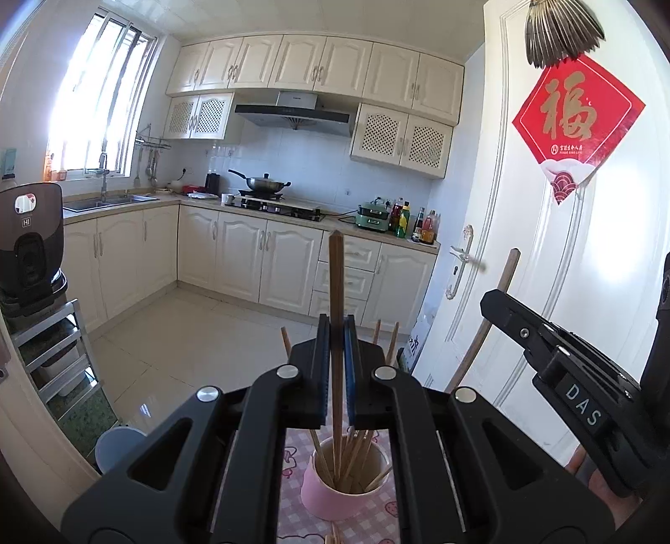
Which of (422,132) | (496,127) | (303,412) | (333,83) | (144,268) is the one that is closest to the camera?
(303,412)

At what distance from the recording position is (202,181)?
2.228m

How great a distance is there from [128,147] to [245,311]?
177.0cm

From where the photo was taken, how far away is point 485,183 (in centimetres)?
66.9

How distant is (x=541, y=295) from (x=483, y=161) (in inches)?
18.45

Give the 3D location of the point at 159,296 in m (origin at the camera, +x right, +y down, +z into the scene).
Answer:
(-1.416, 0.300, 1.694)

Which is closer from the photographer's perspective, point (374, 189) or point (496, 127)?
point (496, 127)

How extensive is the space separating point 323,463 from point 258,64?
231.9 centimetres

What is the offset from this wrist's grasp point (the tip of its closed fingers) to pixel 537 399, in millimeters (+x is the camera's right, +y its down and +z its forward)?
(407, 253, 219)

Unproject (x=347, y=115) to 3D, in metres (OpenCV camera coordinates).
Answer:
(0.072, -0.989, 1.606)

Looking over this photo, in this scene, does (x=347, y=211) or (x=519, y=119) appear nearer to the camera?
(x=519, y=119)

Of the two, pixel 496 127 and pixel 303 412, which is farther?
pixel 496 127

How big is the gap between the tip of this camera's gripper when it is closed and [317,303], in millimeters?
1784

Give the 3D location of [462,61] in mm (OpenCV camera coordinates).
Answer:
(994, -1558, 1425)

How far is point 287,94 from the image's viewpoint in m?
1.680

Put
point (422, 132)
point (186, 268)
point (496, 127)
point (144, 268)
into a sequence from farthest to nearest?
1. point (186, 268)
2. point (422, 132)
3. point (144, 268)
4. point (496, 127)

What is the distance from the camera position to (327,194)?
86.36 inches

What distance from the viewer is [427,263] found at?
5.681 feet

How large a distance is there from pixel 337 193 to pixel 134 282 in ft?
5.797

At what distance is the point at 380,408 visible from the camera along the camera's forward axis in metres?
0.068

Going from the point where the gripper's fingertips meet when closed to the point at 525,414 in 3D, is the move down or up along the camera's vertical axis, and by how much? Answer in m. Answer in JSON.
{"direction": "down", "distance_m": 0.295}

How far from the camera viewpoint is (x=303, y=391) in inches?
2.95

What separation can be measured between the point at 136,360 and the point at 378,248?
66.72 inches

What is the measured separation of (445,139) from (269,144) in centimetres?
150.3

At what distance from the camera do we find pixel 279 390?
71 mm

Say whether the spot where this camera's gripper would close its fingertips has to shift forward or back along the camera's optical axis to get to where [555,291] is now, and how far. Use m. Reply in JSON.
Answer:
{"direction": "forward", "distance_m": 0.247}

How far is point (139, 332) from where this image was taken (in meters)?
1.257
